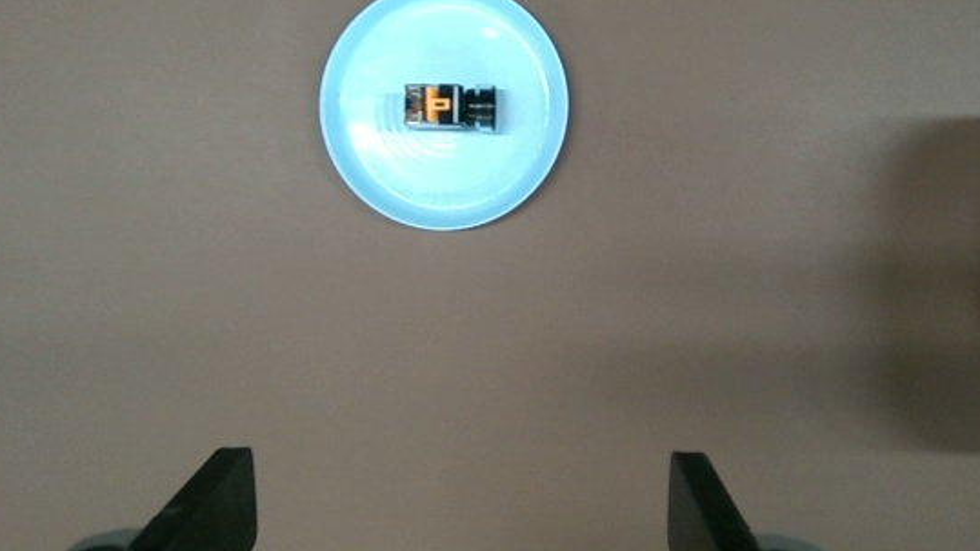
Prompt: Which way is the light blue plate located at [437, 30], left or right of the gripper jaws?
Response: left

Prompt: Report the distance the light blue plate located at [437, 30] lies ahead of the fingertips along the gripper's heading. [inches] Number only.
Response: 15.3

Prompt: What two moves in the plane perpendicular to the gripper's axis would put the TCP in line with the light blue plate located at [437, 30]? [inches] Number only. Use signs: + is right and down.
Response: (-1.7, -7.0)

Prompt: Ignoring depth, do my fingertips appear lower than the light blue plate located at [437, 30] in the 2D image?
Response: yes

